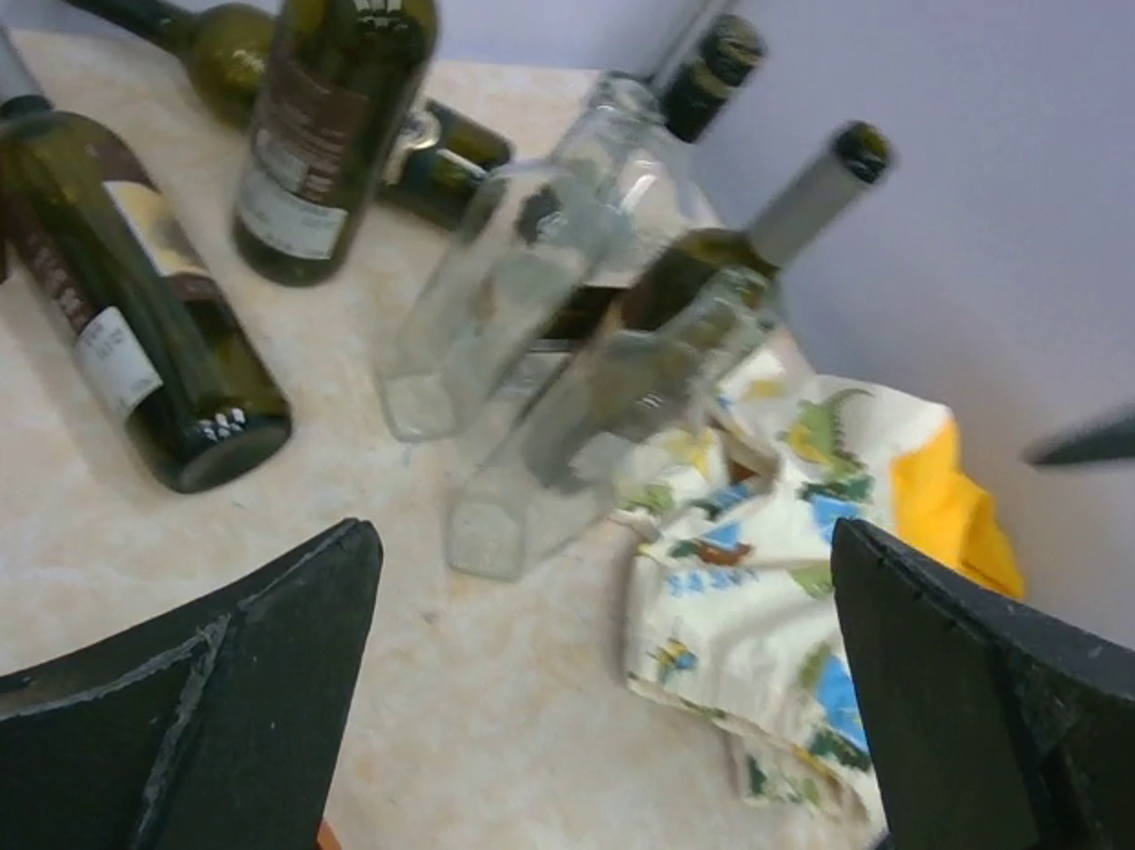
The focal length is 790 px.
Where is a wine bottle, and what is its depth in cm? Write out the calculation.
Location: (172, 365)
Opposite edges: (42, 287), (169, 211)
Apparent size = sqrt((169 - 42)^2 + (287 - 211)^2) = 148 px
Actual size ≈ 7.0 cm
Depth = focal length * actual size / apparent size = 790 * 7.0 / 148 = 37.4 cm
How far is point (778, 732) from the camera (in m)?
0.459
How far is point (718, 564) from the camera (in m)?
0.528
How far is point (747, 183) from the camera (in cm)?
84.1
